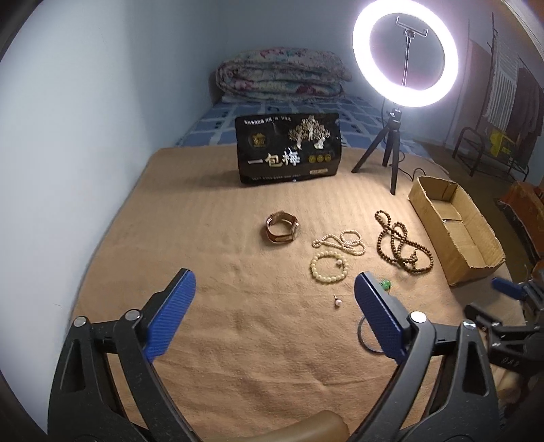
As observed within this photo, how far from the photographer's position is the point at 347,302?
0.268m

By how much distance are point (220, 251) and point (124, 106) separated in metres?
0.434

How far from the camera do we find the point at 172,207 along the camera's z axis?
16.00 inches

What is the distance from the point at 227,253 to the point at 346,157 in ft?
1.422

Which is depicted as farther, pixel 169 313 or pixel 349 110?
pixel 349 110

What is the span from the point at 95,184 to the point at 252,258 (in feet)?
1.201

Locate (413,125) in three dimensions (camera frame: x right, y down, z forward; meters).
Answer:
(1.348, -0.850, 1.539)

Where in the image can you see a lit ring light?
(405, 51)

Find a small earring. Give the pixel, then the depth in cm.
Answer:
[337, 301], 26.6 cm

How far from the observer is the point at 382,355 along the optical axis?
0.204m

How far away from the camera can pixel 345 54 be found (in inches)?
44.65

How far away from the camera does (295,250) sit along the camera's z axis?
1.106 feet

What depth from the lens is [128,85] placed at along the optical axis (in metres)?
0.364

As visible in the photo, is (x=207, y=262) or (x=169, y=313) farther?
(x=207, y=262)

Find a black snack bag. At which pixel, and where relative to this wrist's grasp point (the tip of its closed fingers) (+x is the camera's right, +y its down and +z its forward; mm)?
(288, 150), offset (34, -172, 301)

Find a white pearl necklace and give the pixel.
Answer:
(340,240)

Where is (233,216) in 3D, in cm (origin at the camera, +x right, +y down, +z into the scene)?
(-7.3, 0.3, 39.1)

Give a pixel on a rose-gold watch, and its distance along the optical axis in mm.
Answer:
(282,227), 373 mm

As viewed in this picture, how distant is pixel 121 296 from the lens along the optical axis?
0.256 m

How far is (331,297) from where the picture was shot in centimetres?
27.5

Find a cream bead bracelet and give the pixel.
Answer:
(329, 266)

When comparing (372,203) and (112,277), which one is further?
(372,203)

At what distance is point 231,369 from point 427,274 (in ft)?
1.138
